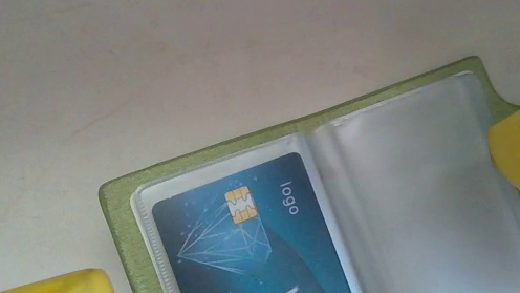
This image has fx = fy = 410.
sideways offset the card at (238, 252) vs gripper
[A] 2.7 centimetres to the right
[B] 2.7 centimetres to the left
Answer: B
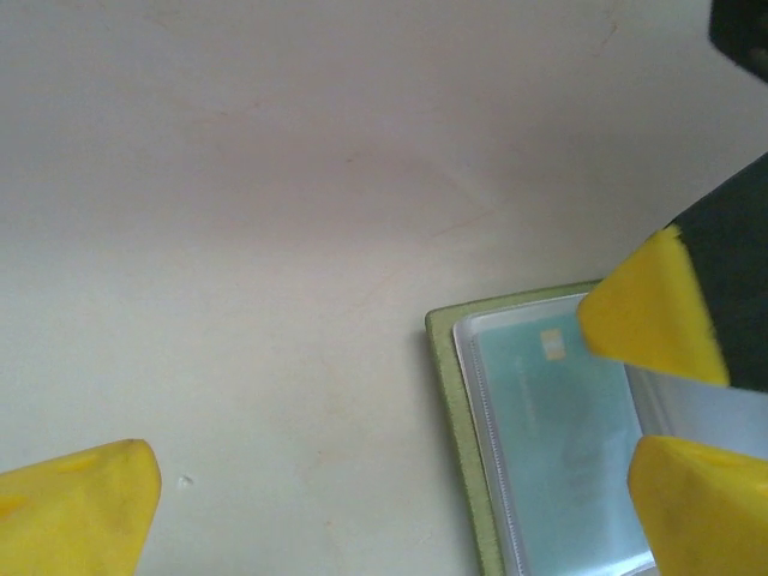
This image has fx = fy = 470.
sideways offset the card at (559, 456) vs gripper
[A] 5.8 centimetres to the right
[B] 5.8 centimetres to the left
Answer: A
